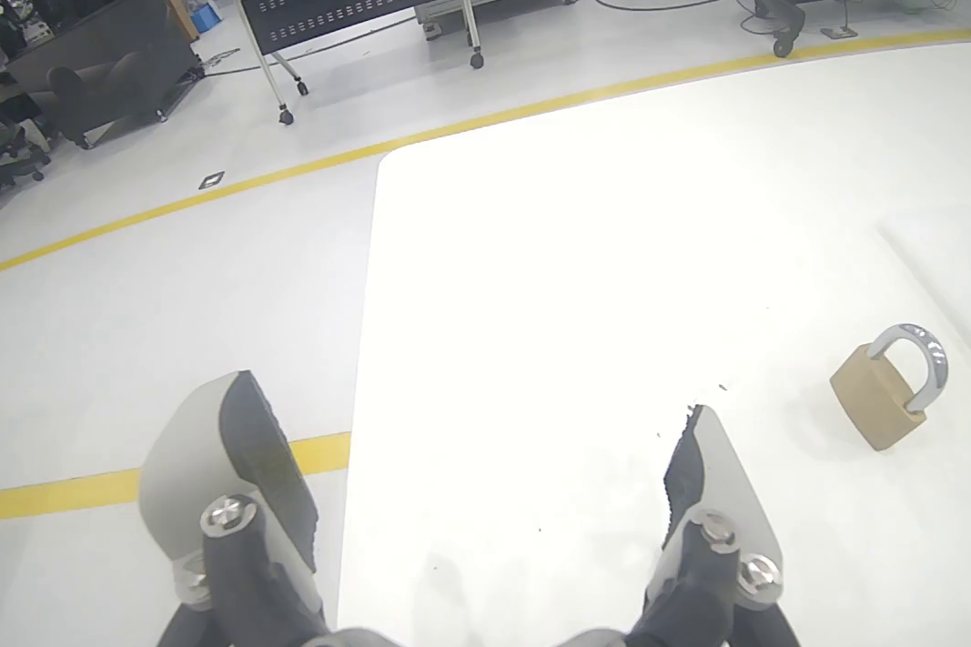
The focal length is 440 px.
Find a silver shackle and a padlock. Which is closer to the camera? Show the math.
Silver shackle: at (901, 332), depth ~ 18.4 cm
Padlock: at (873, 392), depth ~ 20.6 cm
Depths: 18.4 < 20.6
Closer to the camera: silver shackle
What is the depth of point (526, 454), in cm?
25.1
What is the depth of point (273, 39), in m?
1.981
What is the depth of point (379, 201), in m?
0.414
